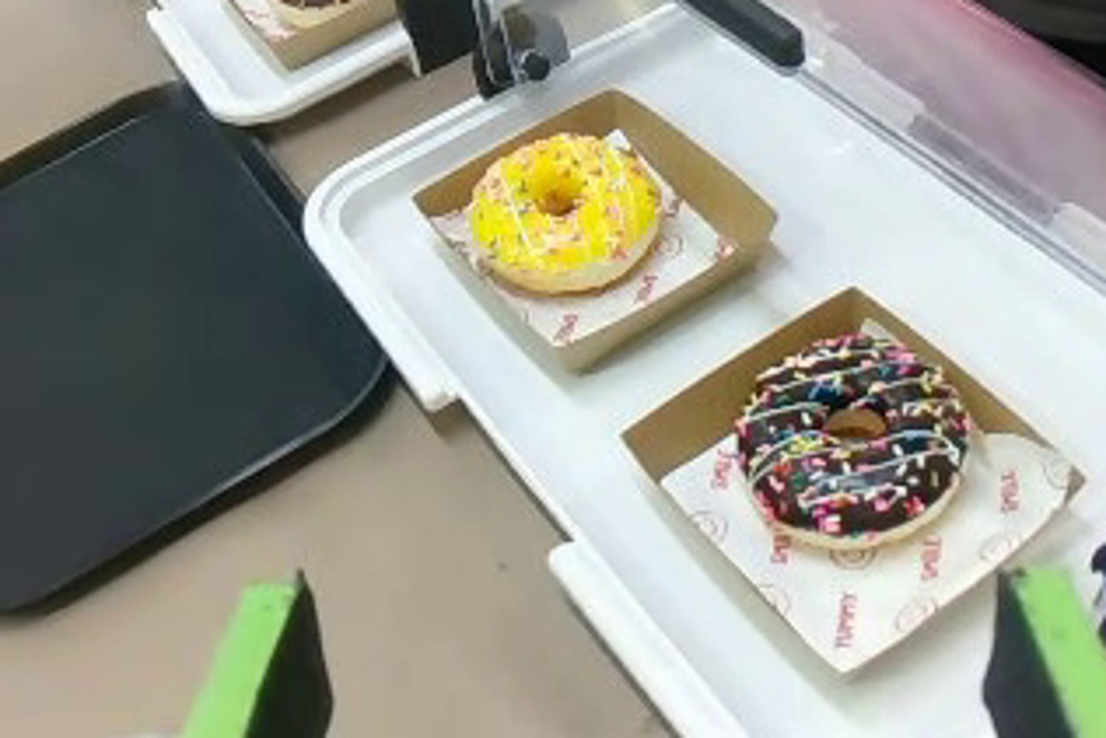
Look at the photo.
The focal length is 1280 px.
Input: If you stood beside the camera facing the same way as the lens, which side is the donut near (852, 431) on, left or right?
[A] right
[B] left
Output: A
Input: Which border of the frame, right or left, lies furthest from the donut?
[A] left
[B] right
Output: A
